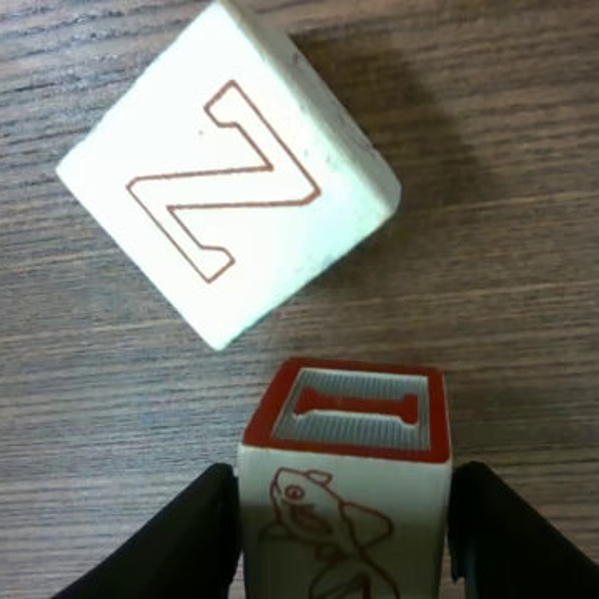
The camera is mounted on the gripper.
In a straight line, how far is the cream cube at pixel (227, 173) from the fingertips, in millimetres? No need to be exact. 60 mm.
